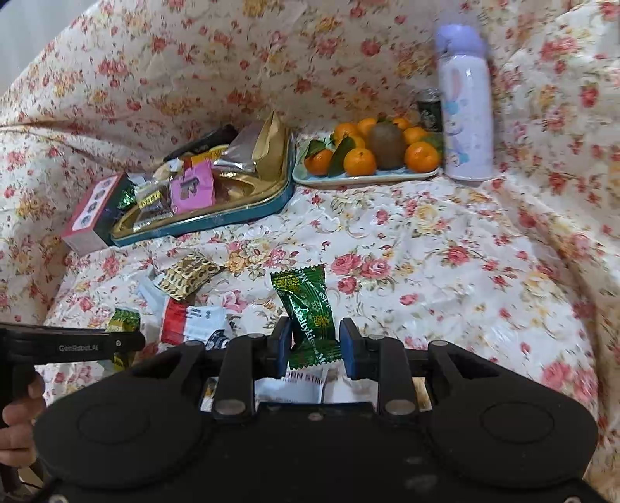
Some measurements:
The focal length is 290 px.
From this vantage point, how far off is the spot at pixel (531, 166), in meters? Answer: Estimated at 0.255 meters.
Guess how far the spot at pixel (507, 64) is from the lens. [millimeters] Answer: 239 millimeters.
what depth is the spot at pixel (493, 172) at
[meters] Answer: Roughly 0.295 meters.
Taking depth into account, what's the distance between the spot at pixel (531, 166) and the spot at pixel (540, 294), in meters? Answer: I get 0.158 meters.
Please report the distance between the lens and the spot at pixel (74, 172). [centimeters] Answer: About 38.9 centimeters from the camera.
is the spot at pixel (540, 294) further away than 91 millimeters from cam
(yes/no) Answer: Yes.
